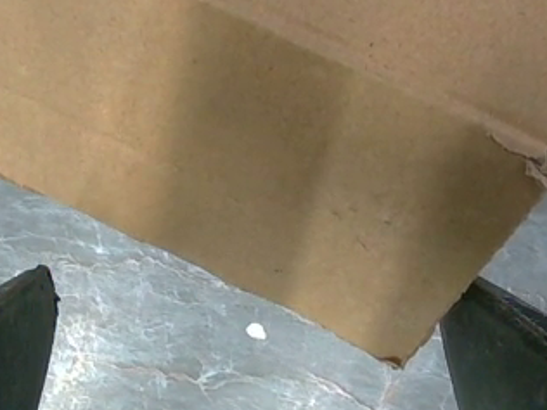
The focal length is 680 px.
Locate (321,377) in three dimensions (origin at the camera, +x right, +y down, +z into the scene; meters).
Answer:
(0.018, 0.064, 0.252)

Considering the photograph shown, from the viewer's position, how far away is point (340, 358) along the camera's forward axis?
0.809ft

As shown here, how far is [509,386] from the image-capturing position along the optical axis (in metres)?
0.111

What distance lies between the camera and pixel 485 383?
0.122 metres

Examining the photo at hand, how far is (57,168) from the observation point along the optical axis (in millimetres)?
138

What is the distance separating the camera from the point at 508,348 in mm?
111

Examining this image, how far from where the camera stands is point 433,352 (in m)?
0.237

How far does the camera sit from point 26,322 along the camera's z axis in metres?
0.128

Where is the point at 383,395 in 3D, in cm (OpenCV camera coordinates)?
(4.0, 7.0, 24.9)

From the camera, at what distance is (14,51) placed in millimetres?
126

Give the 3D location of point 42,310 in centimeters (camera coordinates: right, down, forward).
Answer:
(-4.8, 2.2, 13.9)

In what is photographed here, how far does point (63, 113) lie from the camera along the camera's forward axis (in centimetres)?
13.0
